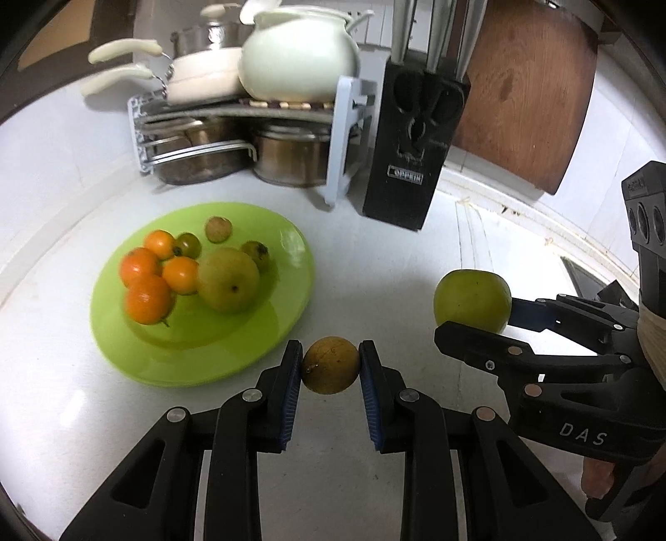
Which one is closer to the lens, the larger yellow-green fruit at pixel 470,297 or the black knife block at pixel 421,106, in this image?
The larger yellow-green fruit.
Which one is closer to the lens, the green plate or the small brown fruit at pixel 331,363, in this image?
The small brown fruit.
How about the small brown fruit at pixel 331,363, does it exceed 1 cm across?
Yep.
